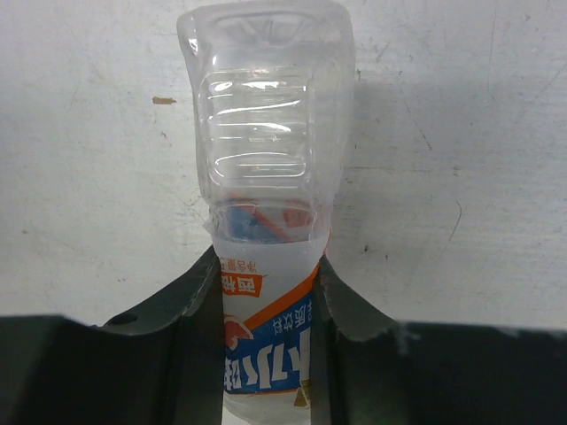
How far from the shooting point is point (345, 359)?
0.214 feet

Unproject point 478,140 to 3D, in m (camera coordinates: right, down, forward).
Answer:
(0.090, -0.035, 0.158)

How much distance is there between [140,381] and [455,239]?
0.523 ft

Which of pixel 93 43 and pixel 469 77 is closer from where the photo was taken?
pixel 469 77

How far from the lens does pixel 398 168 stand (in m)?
0.167

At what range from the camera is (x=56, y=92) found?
0.596ft

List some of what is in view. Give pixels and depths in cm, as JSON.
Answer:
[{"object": "white-and-blue-labelled plastic bottle", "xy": [267, 169], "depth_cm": 12.9}]

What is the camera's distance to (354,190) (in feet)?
0.568

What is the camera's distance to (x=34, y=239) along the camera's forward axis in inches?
8.31

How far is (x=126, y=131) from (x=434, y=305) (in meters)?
0.187

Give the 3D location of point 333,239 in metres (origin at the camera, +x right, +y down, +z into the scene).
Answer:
(0.027, 0.012, 0.182)

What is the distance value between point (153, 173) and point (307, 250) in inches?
4.24

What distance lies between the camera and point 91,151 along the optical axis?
188 mm

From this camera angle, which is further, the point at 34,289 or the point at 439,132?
the point at 34,289

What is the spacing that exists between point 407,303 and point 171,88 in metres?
0.165

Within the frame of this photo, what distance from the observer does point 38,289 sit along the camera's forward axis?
22.2 cm

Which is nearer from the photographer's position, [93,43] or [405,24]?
[405,24]

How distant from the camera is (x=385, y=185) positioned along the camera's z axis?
0.170 m
